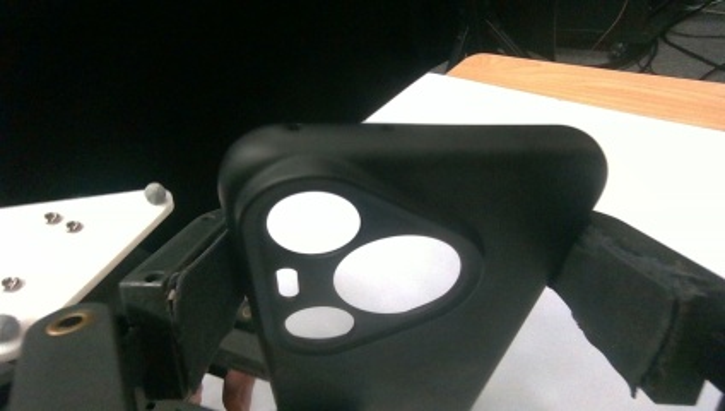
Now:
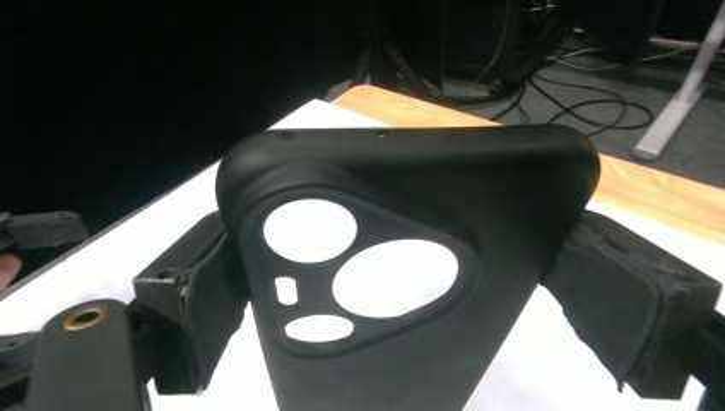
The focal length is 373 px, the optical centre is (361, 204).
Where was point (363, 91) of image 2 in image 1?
[479, 60]
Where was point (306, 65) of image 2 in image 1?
[403, 51]
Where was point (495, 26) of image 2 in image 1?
out of view
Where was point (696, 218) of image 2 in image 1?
out of view
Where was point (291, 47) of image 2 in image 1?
[387, 33]
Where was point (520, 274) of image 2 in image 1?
on the gripper
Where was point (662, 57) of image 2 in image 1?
out of view
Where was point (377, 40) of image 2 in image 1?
[476, 15]
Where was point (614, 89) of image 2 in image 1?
out of view
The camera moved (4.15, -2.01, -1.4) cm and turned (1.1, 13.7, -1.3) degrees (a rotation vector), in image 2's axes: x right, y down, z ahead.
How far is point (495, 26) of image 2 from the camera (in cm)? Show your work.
Same point in image 1: out of view, so can't triangulate
Depth ≈ 133.8 cm
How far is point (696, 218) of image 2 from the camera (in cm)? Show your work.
Same point in image 1: out of view, so can't triangulate
Depth ≈ 33.7 cm
